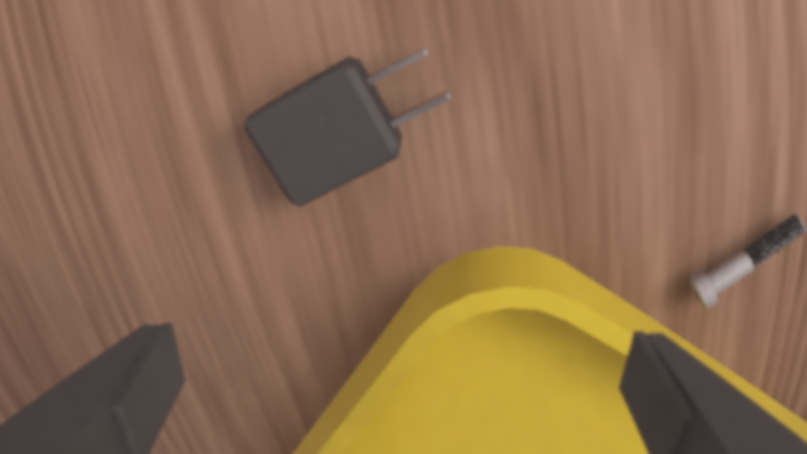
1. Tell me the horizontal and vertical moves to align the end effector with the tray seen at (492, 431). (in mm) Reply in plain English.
The offset is 33 mm to the right and 87 mm down.
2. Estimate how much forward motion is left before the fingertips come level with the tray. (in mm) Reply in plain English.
About 70 mm, forward only.
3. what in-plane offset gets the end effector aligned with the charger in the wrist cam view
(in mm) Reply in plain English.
Translate 19 mm to the left and 28 mm up.
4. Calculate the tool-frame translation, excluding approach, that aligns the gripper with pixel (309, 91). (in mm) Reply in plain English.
Just 24 mm to the left and 38 mm up.
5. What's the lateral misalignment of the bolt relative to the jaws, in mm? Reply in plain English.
Probably 109 mm to the right.
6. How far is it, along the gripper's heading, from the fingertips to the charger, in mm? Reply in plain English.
Around 57 mm to go.
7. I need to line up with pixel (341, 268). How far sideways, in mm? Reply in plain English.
20 mm to the left or so.
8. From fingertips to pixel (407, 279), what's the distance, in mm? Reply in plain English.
78 mm.
